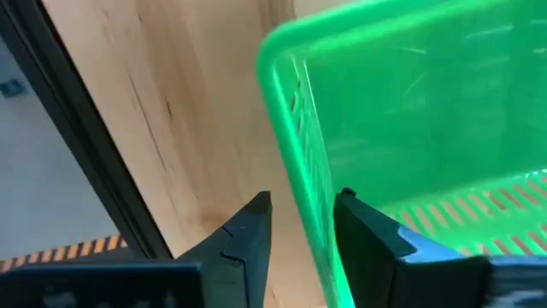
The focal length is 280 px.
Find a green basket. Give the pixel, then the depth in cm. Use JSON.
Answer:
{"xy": [410, 128], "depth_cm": 13.3}

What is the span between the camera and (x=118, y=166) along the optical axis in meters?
0.137

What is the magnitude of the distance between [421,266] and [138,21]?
12.6 cm

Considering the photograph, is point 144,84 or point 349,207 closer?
point 349,207

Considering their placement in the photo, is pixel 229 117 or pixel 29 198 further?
pixel 29 198

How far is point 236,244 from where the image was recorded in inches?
2.51

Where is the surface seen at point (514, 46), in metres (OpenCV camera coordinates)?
(0.103, -0.047, 0.120)

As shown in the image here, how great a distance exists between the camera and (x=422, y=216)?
14.9cm

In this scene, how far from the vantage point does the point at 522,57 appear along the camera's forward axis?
122 mm

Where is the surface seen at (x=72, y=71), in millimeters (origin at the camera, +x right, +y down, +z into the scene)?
(-89, -36, 118)

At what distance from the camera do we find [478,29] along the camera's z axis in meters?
0.117

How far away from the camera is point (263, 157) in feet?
0.449

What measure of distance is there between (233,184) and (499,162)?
0.139 metres

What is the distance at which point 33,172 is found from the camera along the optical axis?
1.103m

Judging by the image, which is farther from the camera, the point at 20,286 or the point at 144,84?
the point at 144,84

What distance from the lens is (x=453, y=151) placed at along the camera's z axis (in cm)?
13.9

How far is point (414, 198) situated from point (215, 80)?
119 mm

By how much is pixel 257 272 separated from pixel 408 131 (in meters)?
0.102
